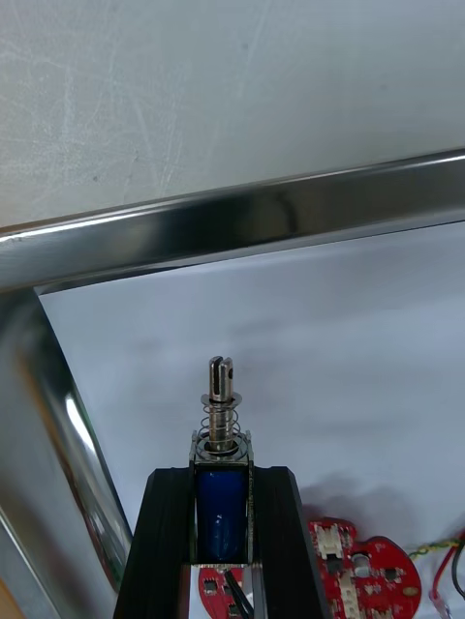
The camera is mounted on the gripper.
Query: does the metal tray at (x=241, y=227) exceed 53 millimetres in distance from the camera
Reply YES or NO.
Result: YES
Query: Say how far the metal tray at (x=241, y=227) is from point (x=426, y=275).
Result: 71 millimetres
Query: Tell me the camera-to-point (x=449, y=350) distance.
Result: 127 millimetres
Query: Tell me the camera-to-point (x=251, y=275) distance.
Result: 110 millimetres
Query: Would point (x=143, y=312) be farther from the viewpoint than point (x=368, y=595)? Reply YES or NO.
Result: NO
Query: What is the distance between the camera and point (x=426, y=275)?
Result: 116 millimetres
